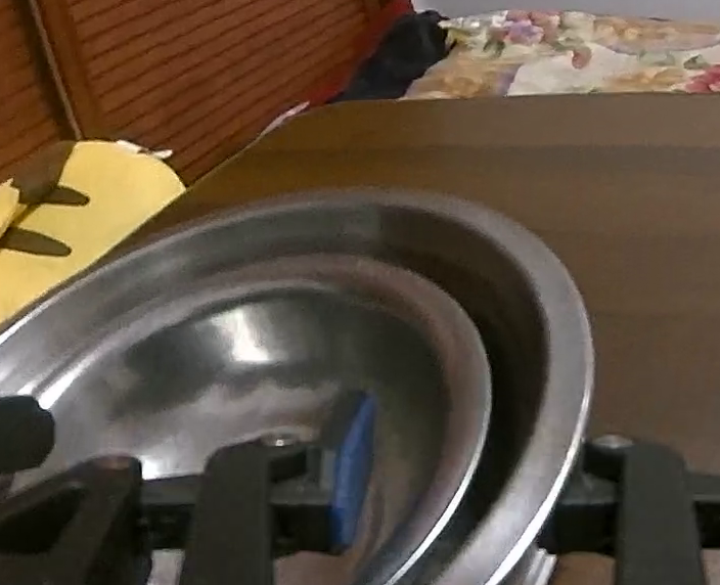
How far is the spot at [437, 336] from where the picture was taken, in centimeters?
15.8
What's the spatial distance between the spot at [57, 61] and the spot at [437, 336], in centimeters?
86.6
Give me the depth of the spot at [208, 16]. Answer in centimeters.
107.6
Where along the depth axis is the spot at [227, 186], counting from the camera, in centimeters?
47.5
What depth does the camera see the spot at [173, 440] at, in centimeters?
19.6
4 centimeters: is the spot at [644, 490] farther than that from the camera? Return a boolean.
true
